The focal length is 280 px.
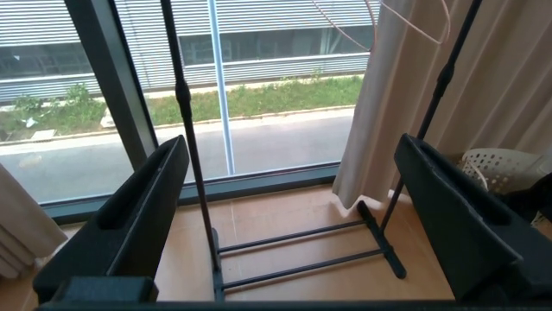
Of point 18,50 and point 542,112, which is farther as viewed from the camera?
point 542,112

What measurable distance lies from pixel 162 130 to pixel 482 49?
52.64 inches

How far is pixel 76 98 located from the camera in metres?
1.081

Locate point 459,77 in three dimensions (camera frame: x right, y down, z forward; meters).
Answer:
(0.724, -0.310, 1.113)

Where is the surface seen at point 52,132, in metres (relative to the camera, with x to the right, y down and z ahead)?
(-0.930, -0.095, 1.150)

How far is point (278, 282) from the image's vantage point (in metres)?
1.187

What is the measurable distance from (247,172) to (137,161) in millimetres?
577

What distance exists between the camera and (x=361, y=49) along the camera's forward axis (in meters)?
1.215

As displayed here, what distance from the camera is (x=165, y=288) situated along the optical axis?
45.00 inches

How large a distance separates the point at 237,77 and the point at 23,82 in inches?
30.59

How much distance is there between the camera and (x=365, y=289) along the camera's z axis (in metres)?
1.171

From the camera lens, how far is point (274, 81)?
1238 millimetres

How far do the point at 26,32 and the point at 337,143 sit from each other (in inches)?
53.54

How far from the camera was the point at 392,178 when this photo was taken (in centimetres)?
138.0

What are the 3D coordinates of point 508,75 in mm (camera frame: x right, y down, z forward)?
(948, -326, 1148)

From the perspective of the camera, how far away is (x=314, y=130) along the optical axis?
1457 millimetres

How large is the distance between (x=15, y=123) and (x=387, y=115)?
148.0 cm

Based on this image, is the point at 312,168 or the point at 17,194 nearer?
the point at 17,194

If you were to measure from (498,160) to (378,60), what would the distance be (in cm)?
94.1

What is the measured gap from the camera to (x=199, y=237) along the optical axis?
4.417 feet
